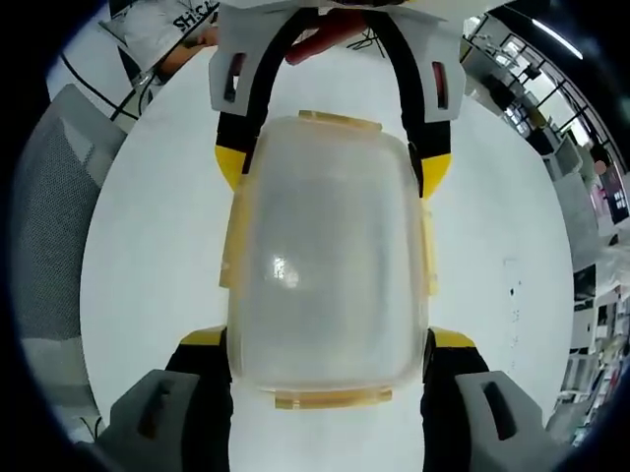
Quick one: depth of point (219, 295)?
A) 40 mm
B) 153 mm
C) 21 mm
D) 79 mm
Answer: B
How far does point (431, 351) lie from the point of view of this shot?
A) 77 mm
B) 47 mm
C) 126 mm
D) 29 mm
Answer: A
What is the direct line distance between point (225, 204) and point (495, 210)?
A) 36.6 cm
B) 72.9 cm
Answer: A
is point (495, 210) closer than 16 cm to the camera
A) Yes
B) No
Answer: B
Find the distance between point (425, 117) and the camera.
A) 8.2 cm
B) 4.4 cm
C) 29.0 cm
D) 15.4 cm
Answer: A
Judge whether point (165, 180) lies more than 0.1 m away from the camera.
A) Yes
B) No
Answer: A
